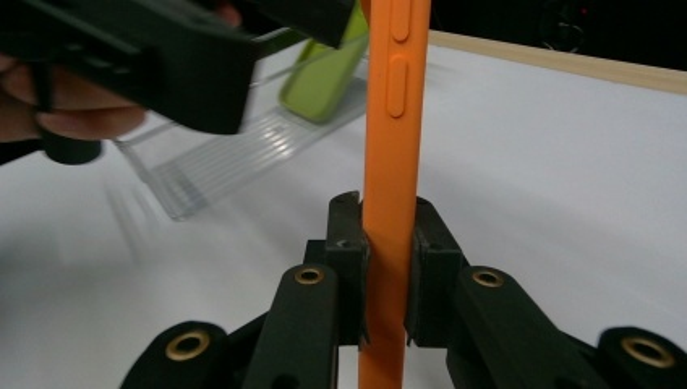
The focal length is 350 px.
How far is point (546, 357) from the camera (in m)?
0.047
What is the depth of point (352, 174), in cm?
28.0
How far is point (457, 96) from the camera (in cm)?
34.4
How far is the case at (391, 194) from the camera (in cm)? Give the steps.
True span: about 1.1 cm
Edges: (364, 193), (416, 195)
Span in the image = sqrt((416 - 364)^2 + (195 - 193)^2) = 52 px
Distance = focal length * true span / span in the image = 350 * 1.1 / 52 = 7.4 cm
